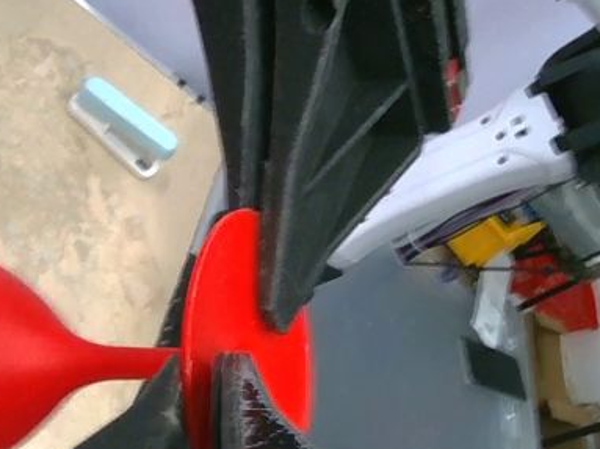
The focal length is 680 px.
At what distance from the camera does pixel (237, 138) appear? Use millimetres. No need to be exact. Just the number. 175
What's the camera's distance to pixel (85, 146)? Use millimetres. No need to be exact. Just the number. 627
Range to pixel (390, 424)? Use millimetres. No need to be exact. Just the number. 741
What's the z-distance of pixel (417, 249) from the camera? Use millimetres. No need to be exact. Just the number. 928
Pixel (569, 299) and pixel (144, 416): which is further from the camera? pixel (569, 299)
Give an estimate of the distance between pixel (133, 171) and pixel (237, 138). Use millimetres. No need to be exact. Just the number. 502
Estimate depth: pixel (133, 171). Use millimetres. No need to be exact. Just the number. 654
